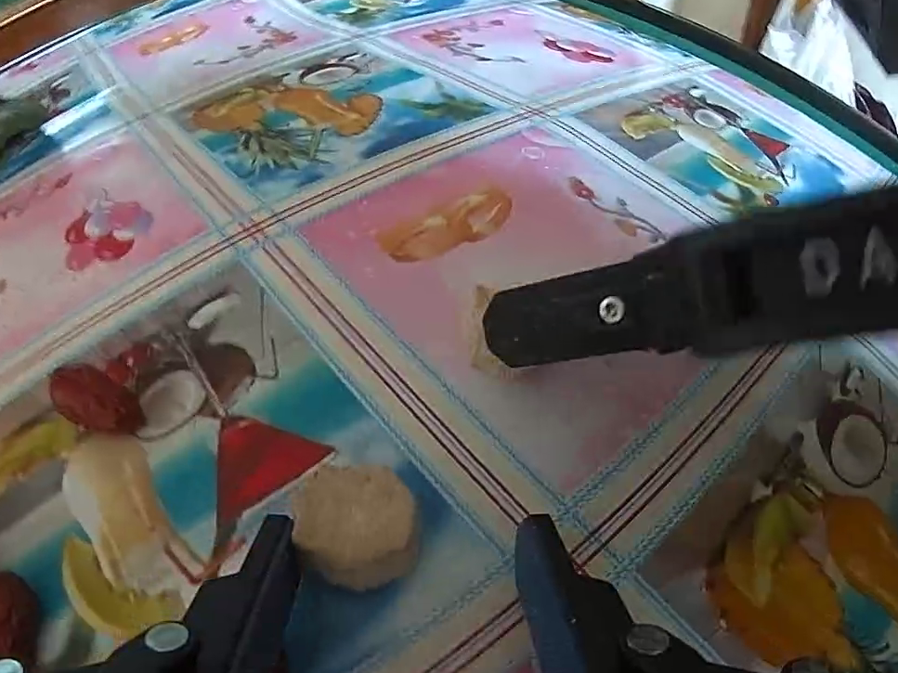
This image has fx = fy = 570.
<question>how wide is the rough tan fruit at <356, 532>, more than 10 mm?
a. Yes
b. No</question>
<answer>a</answer>
